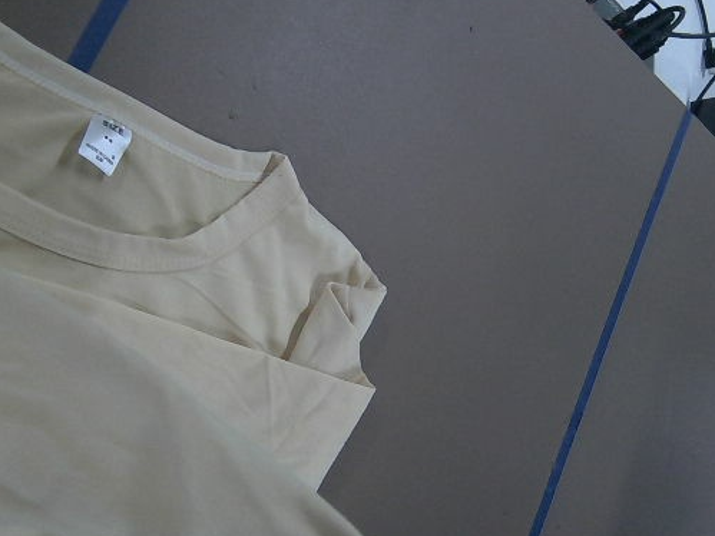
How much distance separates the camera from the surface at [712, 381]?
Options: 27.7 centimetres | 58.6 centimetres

58.6 centimetres

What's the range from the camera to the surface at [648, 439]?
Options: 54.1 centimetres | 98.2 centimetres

54.1 centimetres

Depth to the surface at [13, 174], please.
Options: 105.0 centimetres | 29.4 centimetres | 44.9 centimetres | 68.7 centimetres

29.4 centimetres

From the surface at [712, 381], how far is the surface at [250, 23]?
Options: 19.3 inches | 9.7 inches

19.3 inches

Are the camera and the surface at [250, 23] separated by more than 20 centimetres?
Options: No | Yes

Yes

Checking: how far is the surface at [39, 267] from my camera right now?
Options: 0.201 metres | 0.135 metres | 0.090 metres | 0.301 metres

0.301 metres

